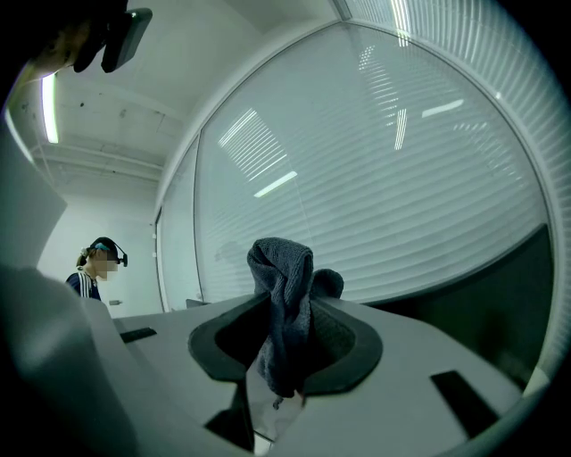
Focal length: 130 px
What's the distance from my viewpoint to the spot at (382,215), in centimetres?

Close to 24.0 centimetres.

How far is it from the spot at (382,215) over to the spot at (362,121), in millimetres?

I get 249 millimetres.

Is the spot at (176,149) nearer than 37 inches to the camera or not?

No.

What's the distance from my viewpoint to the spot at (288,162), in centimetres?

38.0 centimetres or so.

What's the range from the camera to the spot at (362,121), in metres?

0.266 metres.

